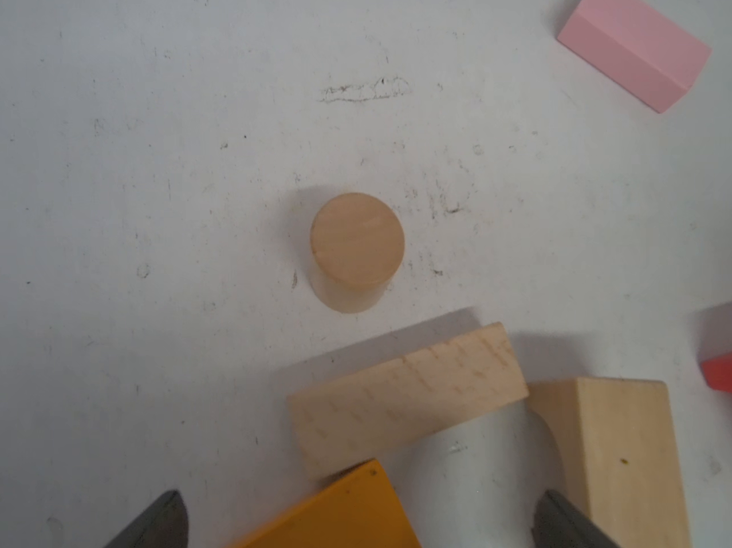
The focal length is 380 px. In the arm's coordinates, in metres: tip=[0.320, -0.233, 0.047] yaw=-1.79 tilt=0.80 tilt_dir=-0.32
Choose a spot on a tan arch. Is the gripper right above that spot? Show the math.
Tan arch: at (617, 469)
Where the gripper would land: (343, 503)
Gap right in the image ~ 0.075 m
Gap up in the image ~ 0.009 m
Image right, in the arm's axes = (cos(yaw), sin(yaw)) = (cos(-1.79), sin(-1.79)) = (-0.217, -0.976)
Image up, in the arm's axes = (-sin(yaw), cos(yaw)) = (0.976, -0.217)
Move = gap right * image right + gap up * image up = 0.075 * (-0.217, -0.976) + 0.009 * (0.976, -0.217) = (-0.007, -0.075) m
New position = tip + move = (0.320, -0.233) + (-0.007, -0.075) = (0.313, -0.308) m
Distance to move = sqrt((-0.007)**2 + (-0.075)**2) = 0.075 m
Lined up (within 0.02 m)? 0.075 >= 0.02, so no
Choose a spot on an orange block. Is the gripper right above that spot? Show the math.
Orange block: at (308, 541)
Where the gripper would land: (343, 503)
Gap right in the image ~ -0.009 m
Gap up in the image ~ -0.008 m
Image right, in the arm's axes = (cos(yaw), sin(yaw)) = (cos(-1.79), sin(-1.79)) = (-0.217, -0.976)
Image up, in the arm's axes = (-sin(yaw), cos(yaw)) = (0.976, -0.217)
Move = gap right * image right + gap up * image up = -0.009 * (-0.217, -0.976) + (-0.008) * (0.976, -0.217) = (-0.006, 0.011) m
New position = tip + move = (0.320, -0.233) + (-0.006, 0.011) = (0.314, -0.222) m
Distance to move = sqrt((-0.006)**2 + 0.011**2) = 0.013 m
Lined up (within 0.02 m)? 0.013 < 0.02, so yes
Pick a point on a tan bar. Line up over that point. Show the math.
Tan bar: at (407, 398)
Where the gripper would land: (343, 503)
Gap right in the image ~ 0.020 m
Gap up in the image ~ 0.028 m
Image right, in the arm's axes = (cos(yaw), sin(yaw)) = (cos(-1.79), sin(-1.79)) = (-0.217, -0.976)
Image up, in the arm's axes = (-sin(yaw), cos(yaw)) = (0.976, -0.217)
Move = gap right * image right + gap up * image up = 0.020 * (-0.217, -0.976) + 0.028 * (0.976, -0.217) = (0.023, -0.026) m
New position = tip + move = (0.320, -0.233) + (0.023, -0.026) = (0.343, -0.259) m
Distance to move = sqrt(0.023**2 + (-0.026)**2) = 0.035 m
Lined up already (within 0.02 m)? 0.035 >= 0.02, so no
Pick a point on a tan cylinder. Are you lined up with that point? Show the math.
Tan cylinder: at (355, 240)
Where the gripper would land: (343, 503)
Gap right in the image ~ 0.003 m
Gap up in the image ~ 0.070 m
Image right, in the arm's axes = (cos(yaw), sin(yaw)) = (cos(-1.79), sin(-1.79)) = (-0.217, -0.976)
Image up, in the arm's axes = (-sin(yaw), cos(yaw)) = (0.976, -0.217)
Move = gap right * image right + gap up * image up = 0.003 * (-0.217, -0.976) + 0.070 * (0.976, -0.217) = (0.068, -0.018) m
New position = tip + move = (0.320, -0.233) + (0.068, -0.018) = (0.388, -0.251) m
Distance to move = sqrt(0.068**2 + (-0.018)**2) = 0.070 m
Lined up (within 0.02 m)? 0.070 >= 0.02, so no
